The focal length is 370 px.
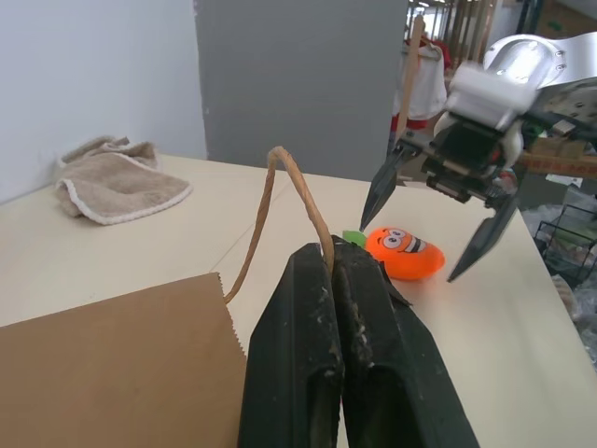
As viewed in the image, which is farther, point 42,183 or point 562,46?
point 42,183

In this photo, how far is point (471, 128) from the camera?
9.53 inches

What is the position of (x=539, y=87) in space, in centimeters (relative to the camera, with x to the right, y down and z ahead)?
(17.7, -10.2, 26.7)

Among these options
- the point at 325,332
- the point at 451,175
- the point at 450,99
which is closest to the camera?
the point at 325,332

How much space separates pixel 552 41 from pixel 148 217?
49.7 cm

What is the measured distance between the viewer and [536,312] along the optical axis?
1.202 ft

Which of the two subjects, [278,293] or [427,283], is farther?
[427,283]

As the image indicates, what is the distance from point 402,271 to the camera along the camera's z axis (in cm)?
39.0

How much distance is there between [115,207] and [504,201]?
485mm

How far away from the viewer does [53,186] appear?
0.607 meters

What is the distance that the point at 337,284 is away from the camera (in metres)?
0.072

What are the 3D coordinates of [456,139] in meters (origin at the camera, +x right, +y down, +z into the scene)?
(0.108, -0.059, 0.252)

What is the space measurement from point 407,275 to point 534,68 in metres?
0.218

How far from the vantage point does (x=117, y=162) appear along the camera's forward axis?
23.30 inches

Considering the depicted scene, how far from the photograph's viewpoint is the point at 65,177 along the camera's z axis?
1.740 feet

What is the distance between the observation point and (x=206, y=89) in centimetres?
92.4

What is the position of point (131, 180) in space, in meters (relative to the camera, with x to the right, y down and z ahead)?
(-0.267, -0.072, 0.587)

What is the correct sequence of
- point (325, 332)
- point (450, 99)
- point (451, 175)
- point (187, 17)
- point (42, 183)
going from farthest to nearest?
point (187, 17)
point (42, 183)
point (451, 175)
point (450, 99)
point (325, 332)

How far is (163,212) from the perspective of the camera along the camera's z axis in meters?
0.544

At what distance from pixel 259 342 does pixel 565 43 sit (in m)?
0.335

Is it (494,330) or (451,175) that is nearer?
(451,175)

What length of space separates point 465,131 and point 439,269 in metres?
0.184

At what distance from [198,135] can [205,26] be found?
0.257m
